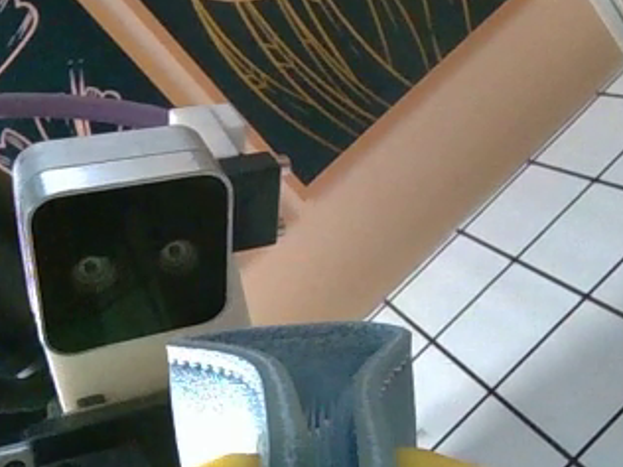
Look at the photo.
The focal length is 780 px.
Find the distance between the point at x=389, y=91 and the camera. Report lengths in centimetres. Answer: 81.0 cm
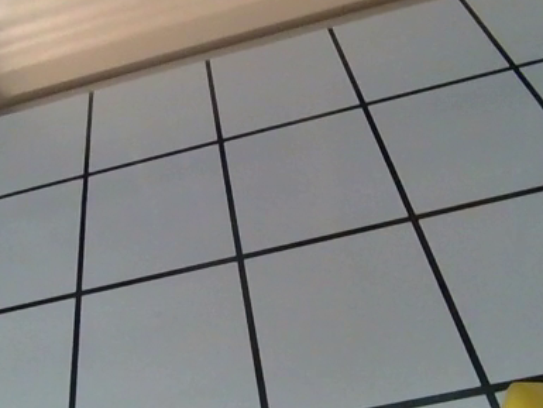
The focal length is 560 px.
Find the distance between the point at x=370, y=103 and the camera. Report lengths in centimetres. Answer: 38.8 cm
